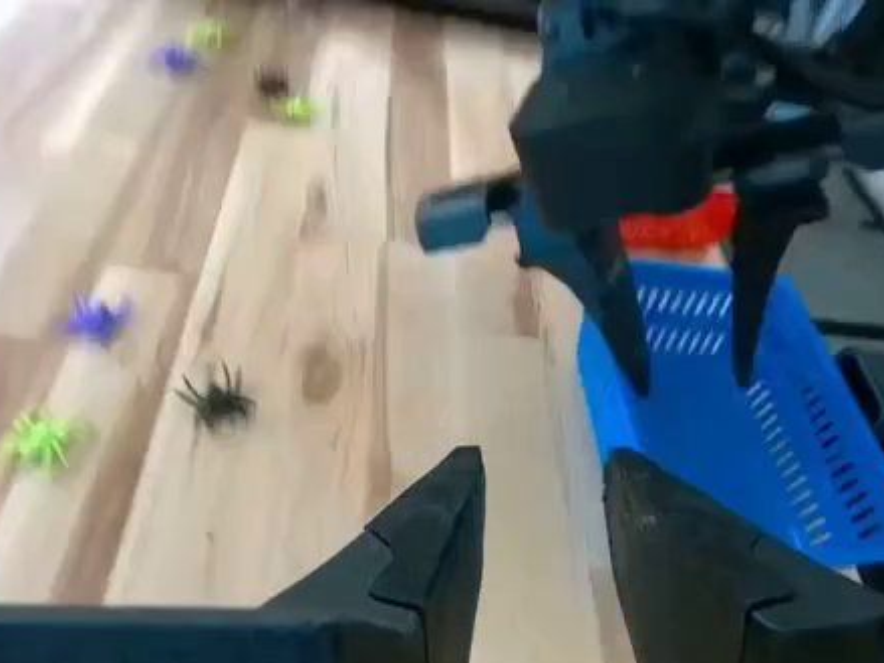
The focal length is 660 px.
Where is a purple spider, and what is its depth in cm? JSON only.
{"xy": [95, 323], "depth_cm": 29.8}
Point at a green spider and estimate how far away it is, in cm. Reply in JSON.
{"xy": [37, 444], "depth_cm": 25.6}
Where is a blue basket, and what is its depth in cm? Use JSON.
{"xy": [772, 444], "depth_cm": 32.7}
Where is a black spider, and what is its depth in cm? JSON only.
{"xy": [226, 406], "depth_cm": 28.7}
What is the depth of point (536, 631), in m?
0.254
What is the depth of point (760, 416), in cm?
33.8
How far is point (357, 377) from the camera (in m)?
0.312
